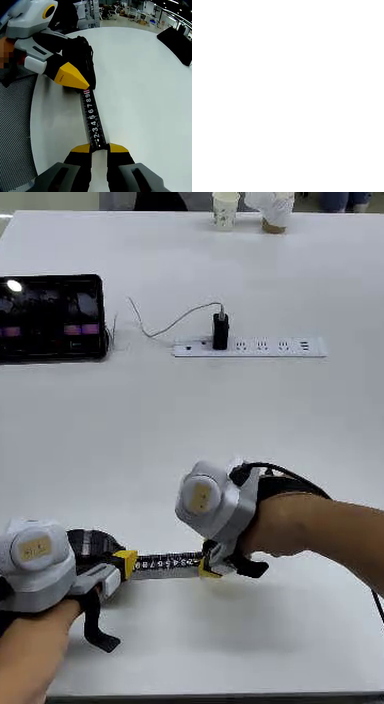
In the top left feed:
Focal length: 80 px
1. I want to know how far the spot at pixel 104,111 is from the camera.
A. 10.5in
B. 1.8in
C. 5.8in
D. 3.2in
C
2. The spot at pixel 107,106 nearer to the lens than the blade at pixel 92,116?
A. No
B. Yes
A
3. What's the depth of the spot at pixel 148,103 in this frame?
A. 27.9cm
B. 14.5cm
B
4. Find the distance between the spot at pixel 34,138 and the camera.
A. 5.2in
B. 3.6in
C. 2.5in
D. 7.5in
A
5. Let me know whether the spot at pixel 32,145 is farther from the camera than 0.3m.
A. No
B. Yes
A
